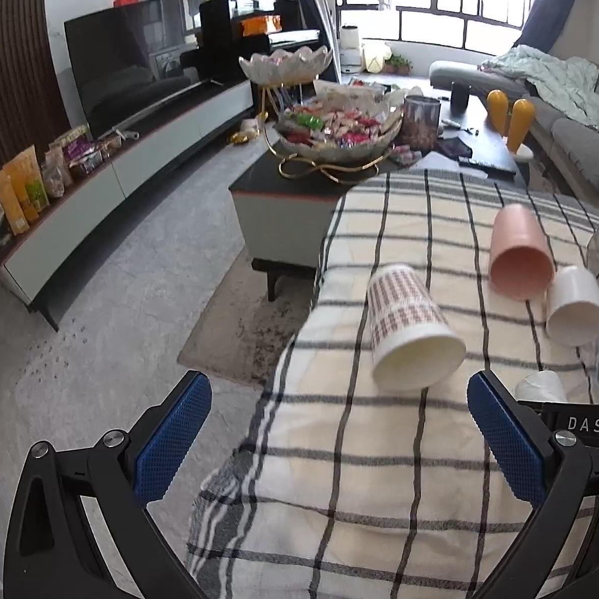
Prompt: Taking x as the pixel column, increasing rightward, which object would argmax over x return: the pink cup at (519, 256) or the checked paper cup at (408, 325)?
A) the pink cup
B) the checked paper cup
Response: A) the pink cup

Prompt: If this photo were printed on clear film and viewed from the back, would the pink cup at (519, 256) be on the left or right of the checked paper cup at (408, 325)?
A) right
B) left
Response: B) left

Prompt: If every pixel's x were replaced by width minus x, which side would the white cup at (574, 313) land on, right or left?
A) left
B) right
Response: A) left

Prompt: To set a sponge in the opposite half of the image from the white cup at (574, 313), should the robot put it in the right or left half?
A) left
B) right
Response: A) left

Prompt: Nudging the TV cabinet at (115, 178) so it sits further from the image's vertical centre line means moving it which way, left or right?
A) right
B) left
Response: B) left

